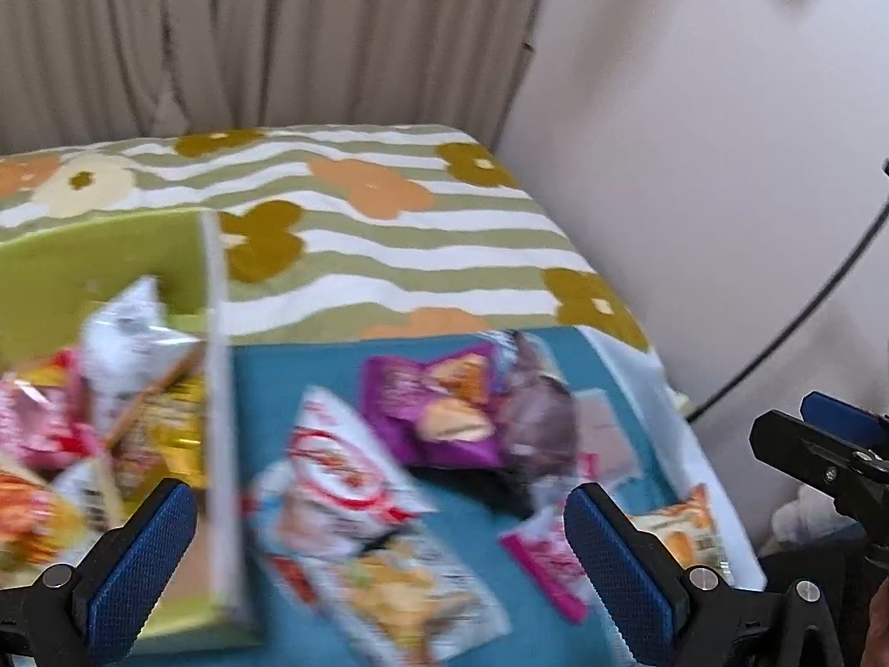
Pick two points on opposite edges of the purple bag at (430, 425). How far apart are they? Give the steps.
Physical size ≈ 8.0 cm
Opposite edges: (426, 363), (433, 466)
Size in pixels = √((433 - 426)² + (466 - 363)²) = 103 px
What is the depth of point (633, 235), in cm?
94.3
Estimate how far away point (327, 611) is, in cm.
26.4
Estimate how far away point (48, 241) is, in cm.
29.2
